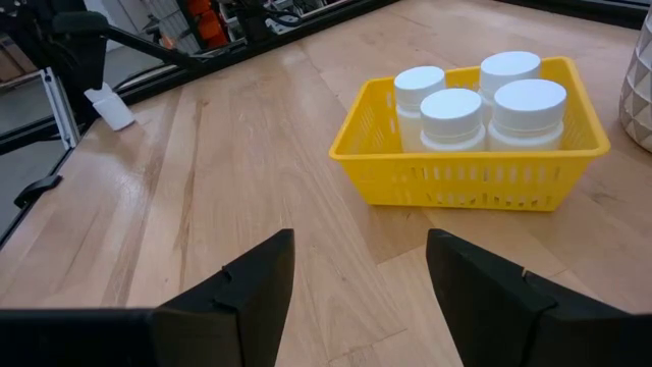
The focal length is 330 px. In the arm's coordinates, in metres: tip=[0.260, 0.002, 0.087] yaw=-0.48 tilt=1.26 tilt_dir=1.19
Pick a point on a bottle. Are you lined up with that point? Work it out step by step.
Bottle: pixel (526, 125)
Going straight down, the gripper lands at: (405, 364)
Error right in the image ≈ 0.094 m
Error up in the image ≈ 0.090 m
Image right, in the arm's axes = (cos(yaw), sin(yaw)) = (cos(-0.48), sin(-0.48)) = (0.887, -0.462)
Image up, in the arm's axes = (-sin(yaw), cos(yaw)) = (0.462, 0.887)
Move = error right × image right + error up × image up = 0.094 × (0.887, -0.462) + 0.090 × (0.462, 0.887) = (0.125, 0.036) m
Target = tip + move = (0.260, 0.002) + (0.125, 0.036) = (0.385, 0.038) m
Distance to move = √(0.125² + 0.036²) = 0.130 m
Lined up (within 0.02 m)? 0.130 ≥ 0.02, so no
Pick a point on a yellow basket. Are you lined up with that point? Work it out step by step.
Yellow basket: pixel (487, 179)
Going straight down, the gripper lands at: (405, 364)
Error right in the image ≈ 0.070 m
Error up in the image ≈ 0.083 m
Image right, in the arm's axes = (cos(yaw), sin(yaw)) = (cos(-0.48), sin(-0.48)) = (0.887, -0.462)
Image up, in the arm's axes = (-sin(yaw), cos(yaw)) = (0.462, 0.887)
Move = error right × image right + error up × image up = 0.070 × (0.887, -0.462) + 0.083 × (0.462, 0.887) = (0.100, 0.041) m
Target = tip + move = (0.260, 0.002) + (0.100, 0.041) = (0.360, 0.043) m
Distance to move = √(0.100² + 0.041²) = 0.108 m
Lined up (within 0.02 m)? 0.108 ≥ 0.02, so no
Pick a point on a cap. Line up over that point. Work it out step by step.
Cap: pixel (420, 81)
Going straight down, the gripper lands at: (405, 364)
Error right in the image ≈ 0.051 m
Error up in the image ≈ 0.154 m
Image right, in the arm's axes = (cos(yaw), sin(yaw)) = (cos(-0.48), sin(-0.48)) = (0.887, -0.462)
Image up, in the arm's axes = (-sin(yaw), cos(yaw)) = (0.462, 0.887)
Move = error right × image right + error up × image up = 0.051 × (0.887, -0.462) + 0.154 × (0.462, 0.887) = (0.116, 0.113) m
Target = tip + move = (0.260, 0.002) + (0.116, 0.113) = (0.376, 0.115) m
Distance to move = √(0.116² + 0.113²) = 0.162 m
Lined up before the move (within 0.02 m)? 0.162 ≥ 0.02, so no
